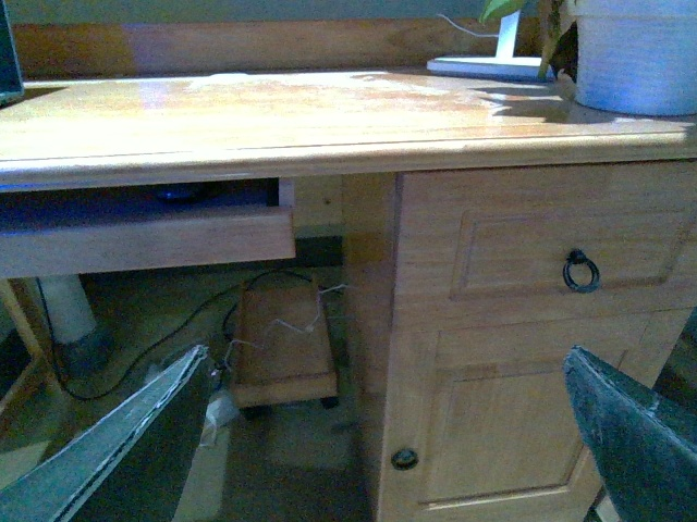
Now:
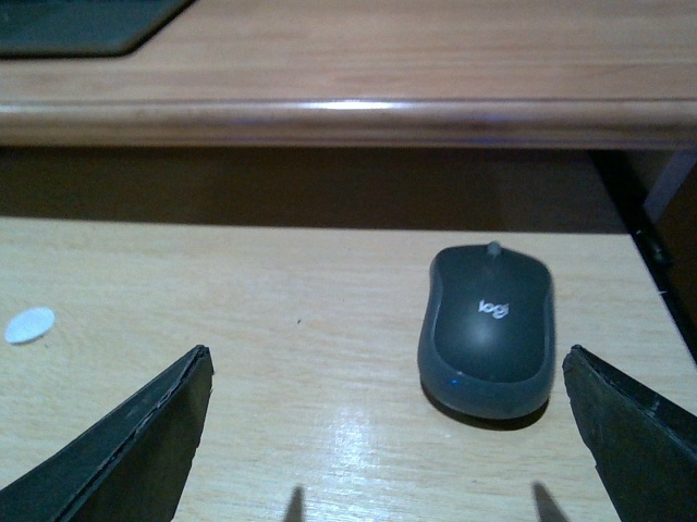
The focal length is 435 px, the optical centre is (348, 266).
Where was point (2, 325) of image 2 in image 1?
out of view
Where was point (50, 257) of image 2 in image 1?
out of view
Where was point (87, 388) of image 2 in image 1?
out of view
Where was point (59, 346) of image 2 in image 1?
out of view
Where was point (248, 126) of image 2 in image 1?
out of view
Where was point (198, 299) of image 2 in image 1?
out of view
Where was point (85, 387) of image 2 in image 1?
out of view
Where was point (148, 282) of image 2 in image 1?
out of view
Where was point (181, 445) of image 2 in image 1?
on the gripper
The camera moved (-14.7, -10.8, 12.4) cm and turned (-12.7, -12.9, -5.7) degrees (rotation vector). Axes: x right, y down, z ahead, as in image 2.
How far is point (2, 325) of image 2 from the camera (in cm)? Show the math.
Same point in image 1: out of view, so can't triangulate
Estimated depth ≈ 23.2 cm
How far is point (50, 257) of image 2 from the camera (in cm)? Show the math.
Same point in image 1: out of view, so can't triangulate
Estimated depth ≈ 26.8 cm
